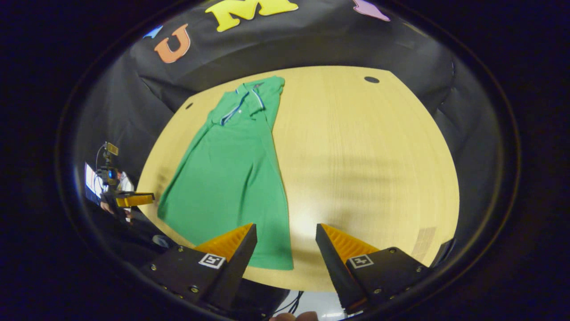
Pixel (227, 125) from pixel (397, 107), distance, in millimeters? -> 458
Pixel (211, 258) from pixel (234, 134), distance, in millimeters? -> 316
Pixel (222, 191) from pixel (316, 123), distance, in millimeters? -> 247
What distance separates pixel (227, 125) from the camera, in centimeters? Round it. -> 35
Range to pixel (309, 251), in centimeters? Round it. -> 18
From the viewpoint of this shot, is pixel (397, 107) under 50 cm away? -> yep
